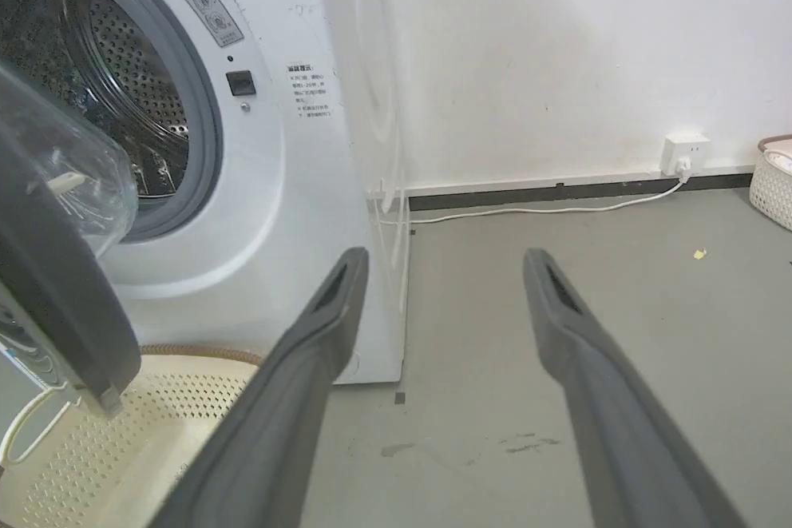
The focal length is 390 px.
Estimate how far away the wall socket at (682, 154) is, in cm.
92.5
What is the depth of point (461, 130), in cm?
91.5
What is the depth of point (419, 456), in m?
0.55
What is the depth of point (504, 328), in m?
0.72
